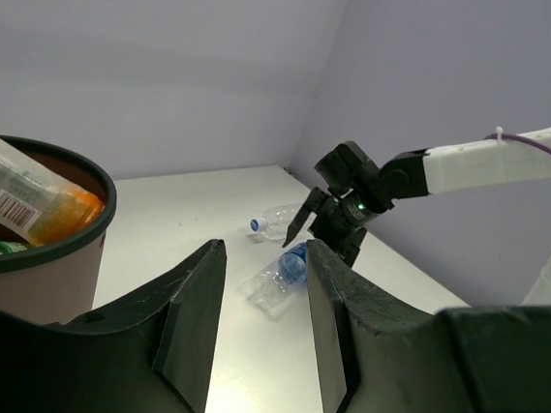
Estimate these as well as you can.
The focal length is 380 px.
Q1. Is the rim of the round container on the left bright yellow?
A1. No, the rim of that container is dark.

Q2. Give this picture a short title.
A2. Robot arm and bottles on table

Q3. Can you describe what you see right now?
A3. Past my two black gripper fingers is a white table with clear plastic bottles on it, a round bin holding packaging on the left, and another robot arm with a black gripper reaching in from the right.

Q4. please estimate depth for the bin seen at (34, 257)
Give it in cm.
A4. around 26 centimetres

